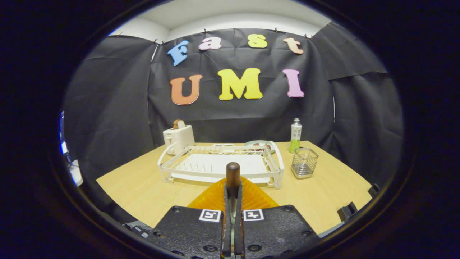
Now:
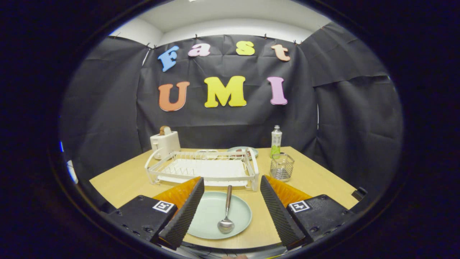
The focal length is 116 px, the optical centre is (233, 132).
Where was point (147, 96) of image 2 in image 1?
[158, 90]
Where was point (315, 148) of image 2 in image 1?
[331, 143]
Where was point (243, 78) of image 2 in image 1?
[257, 70]
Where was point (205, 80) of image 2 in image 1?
[219, 73]
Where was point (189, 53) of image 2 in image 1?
[199, 47]
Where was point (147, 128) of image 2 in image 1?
[159, 122]
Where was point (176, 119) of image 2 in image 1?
[189, 112]
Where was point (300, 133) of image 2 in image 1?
[317, 127]
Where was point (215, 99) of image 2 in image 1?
[229, 91]
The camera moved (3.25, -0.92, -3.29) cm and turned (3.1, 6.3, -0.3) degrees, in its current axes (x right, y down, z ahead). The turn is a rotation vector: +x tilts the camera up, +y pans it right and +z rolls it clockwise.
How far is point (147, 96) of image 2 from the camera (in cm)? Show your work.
Match in image 1: (158, 90)
Lens distortion: too large to triangulate
Depth by eye ~ 81.5 cm
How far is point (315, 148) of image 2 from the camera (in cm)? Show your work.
Match in image 1: (331, 143)
Lens distortion: too large to triangulate
Depth by eye ~ 93.7 cm
